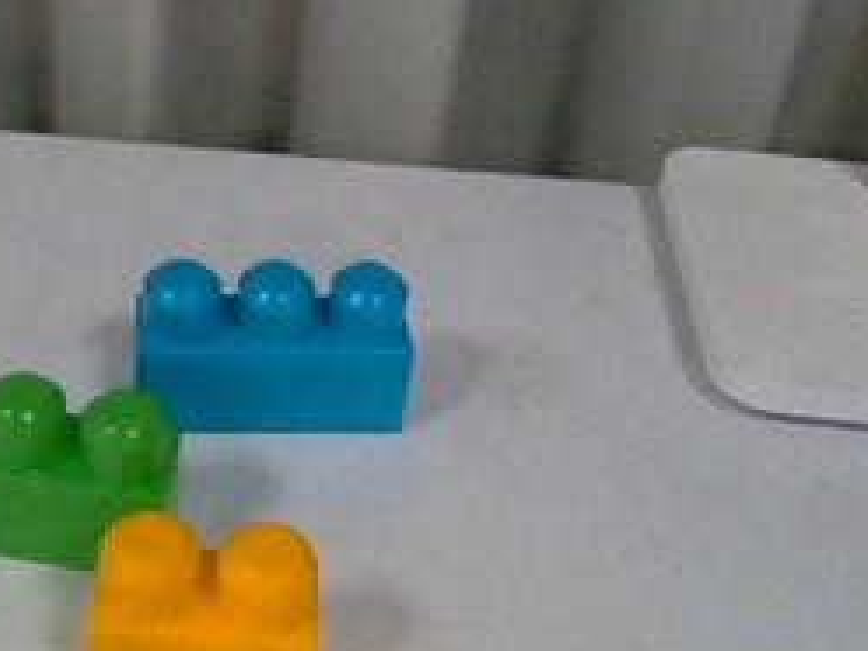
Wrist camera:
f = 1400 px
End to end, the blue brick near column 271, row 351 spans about 9 centimetres.
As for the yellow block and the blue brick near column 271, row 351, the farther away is the blue brick.
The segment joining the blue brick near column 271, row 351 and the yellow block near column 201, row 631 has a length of 12 centimetres.
